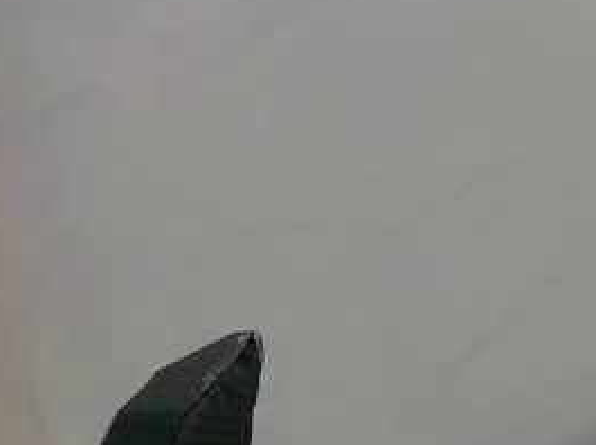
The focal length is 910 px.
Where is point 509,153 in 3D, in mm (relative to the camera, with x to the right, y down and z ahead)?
(65, -21, 274)

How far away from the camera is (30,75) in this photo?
16.22 inches

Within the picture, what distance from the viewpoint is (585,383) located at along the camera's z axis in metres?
0.232

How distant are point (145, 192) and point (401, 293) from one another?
11.6 cm

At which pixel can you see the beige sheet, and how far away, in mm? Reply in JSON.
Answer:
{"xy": [522, 52], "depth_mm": 295}

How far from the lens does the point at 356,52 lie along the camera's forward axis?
13.07 inches

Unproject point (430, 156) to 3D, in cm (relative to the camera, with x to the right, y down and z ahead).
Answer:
(4.3, -2.1, 28.8)

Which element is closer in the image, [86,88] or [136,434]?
[136,434]

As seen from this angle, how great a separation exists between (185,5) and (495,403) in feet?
0.763

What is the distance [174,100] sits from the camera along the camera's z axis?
0.361m

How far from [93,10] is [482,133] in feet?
0.694

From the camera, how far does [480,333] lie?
0.808 feet

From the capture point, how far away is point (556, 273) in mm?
246

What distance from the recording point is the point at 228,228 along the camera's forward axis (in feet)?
1.016

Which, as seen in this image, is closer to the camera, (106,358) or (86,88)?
(106,358)

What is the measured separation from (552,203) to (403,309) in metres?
0.053

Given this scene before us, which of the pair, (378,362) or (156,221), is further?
(156,221)

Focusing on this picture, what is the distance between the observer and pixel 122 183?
0.347 metres
